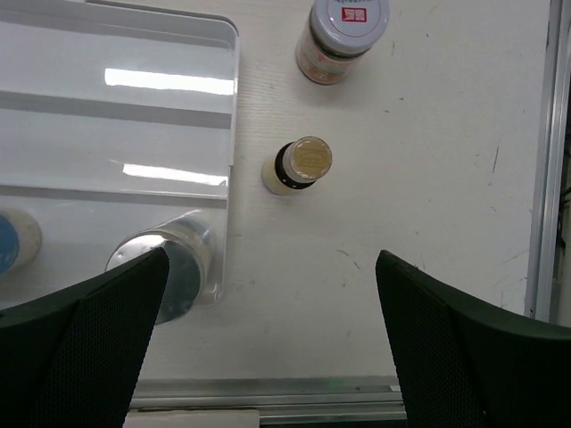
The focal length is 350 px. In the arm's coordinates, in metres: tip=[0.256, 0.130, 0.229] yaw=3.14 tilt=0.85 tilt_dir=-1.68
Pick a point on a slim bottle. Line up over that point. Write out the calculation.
Slim bottle: pixel (299, 164)
Where the gripper would land: (254, 226)
Gap right in the image ≈ 0.024 m
Gap up in the image ≈ 0.049 m
Image right, in the arm's axes = (cos(yaw), sin(yaw)) = (cos(3.14), sin(3.14)) = (-1.000, 0.002)
Image up, in the arm's axes = (-sin(yaw), cos(yaw)) = (-0.002, -1.000)
Move = gap right * image right + gap up * image up = 0.024 * (-1.000, 0.002) + 0.049 * (-0.002, -1.000) = (-0.024, -0.049) m
Goal = tip + move = (0.256, 0.130) + (-0.024, -0.049) = (0.232, 0.081) m
Length of the move = sqrt((-0.024)^2 + (-0.049)^2) = 0.055 m
Lined up before moving (within 0.02 m)? 0.055 >= 0.02, so no
